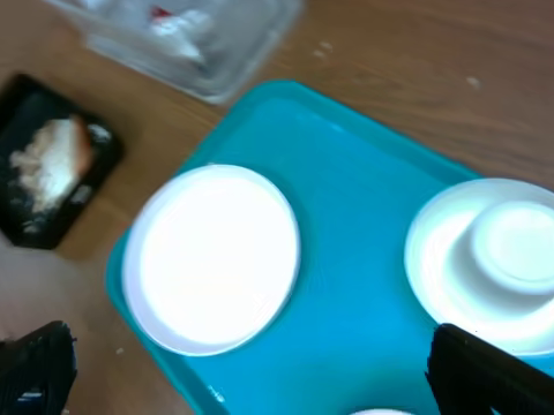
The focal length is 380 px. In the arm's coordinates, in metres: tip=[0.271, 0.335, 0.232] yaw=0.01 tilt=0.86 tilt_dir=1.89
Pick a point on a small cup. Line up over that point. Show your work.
Small cup: pixel (525, 241)
Spot straight below the gripper: (348, 351)
Offset right in the picture ≈ 0.114 m
Offset up in the picture ≈ 0.059 m
Picture right, in the arm's axes = (cos(yaw), sin(yaw)) = (cos(0.01), sin(0.01)) = (1.000, 0.010)
Picture up, in the arm's axes = (-sin(yaw), cos(yaw)) = (-0.010, 1.000)
Move = offset right × picture right + offset up × picture up = 0.114 × (1.000, 0.010) + 0.059 × (-0.010, 1.000) = (0.113, 0.060) m
Goal = tip + move = (0.271, 0.335) + (0.113, 0.060) = (0.384, 0.395) m
Distance to move = √(0.113² + 0.060²) = 0.128 m
Lined up before the move (within 0.02 m)? 0.128 ≥ 0.02, so no
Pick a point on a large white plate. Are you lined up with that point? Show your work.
Large white plate: pixel (214, 254)
Spot straight below the gripper: (348, 351)
Offset right in the picture ≈ -0.124 m
Offset up in the picture ≈ 0.091 m
Picture right, in the arm's axes = (cos(yaw), sin(yaw)) = (cos(0.01), sin(0.01)) = (1.000, 0.010)
Picture up, in the arm's axes = (-sin(yaw), cos(yaw)) = (-0.010, 1.000)
Move = offset right × picture right + offset up × picture up = -0.124 × (1.000, 0.010) + 0.091 × (-0.010, 1.000) = (-0.125, 0.090) m
Goal = tip + move = (0.271, 0.335) + (-0.125, 0.090) = (0.146, 0.425) m
Distance to move = √((-0.125)² + 0.090²) = 0.154 m
Lined up (within 0.02 m)? 0.154 ≥ 0.02, so no
